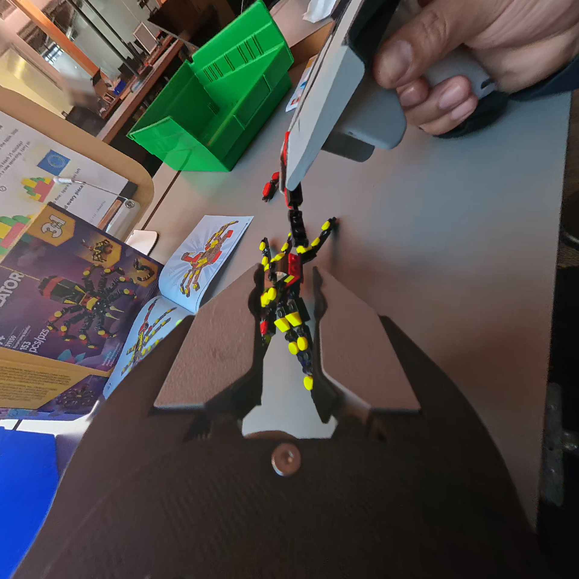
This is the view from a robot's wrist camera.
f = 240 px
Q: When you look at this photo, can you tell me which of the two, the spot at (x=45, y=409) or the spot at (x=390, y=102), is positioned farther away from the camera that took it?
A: the spot at (x=45, y=409)
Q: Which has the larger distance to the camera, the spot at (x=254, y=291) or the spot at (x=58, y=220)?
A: the spot at (x=58, y=220)
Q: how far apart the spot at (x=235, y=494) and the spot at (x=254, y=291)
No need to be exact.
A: 3 inches
